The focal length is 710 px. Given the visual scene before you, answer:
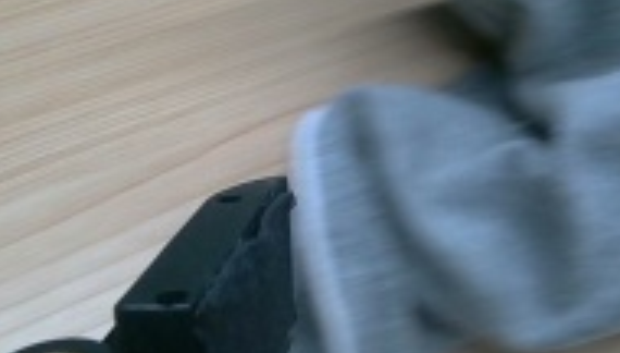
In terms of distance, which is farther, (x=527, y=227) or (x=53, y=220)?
(x=53, y=220)

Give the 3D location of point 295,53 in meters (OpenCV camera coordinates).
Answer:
(-0.004, -0.037, 0.219)

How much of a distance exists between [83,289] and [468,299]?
0.088 meters

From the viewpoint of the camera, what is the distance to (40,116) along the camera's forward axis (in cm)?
20.4

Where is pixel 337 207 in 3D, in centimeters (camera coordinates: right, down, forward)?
(0.6, 0.7, 15.4)

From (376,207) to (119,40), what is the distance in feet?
0.347

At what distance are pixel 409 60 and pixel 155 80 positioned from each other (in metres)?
0.075

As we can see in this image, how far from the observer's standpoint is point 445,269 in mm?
153

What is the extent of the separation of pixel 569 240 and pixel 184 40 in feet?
0.432

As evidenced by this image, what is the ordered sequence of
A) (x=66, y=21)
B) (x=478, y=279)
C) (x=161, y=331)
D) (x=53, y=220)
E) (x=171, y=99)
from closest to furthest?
(x=161, y=331) → (x=478, y=279) → (x=53, y=220) → (x=171, y=99) → (x=66, y=21)

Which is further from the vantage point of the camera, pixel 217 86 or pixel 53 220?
pixel 217 86

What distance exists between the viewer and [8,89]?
0.209 metres

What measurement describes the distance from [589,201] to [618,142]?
16 millimetres

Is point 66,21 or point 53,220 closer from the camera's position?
point 53,220

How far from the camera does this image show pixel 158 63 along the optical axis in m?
0.217

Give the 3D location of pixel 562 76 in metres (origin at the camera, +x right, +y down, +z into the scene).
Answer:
(0.068, -0.027, 0.182)

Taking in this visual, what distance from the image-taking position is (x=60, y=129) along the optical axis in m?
0.200

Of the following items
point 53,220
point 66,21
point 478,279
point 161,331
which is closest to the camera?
point 161,331

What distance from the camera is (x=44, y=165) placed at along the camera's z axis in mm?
193

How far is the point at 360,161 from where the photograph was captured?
163 mm

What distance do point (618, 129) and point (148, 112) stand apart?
0.410 ft

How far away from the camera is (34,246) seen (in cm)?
17.8

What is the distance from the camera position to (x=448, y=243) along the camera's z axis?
0.153m
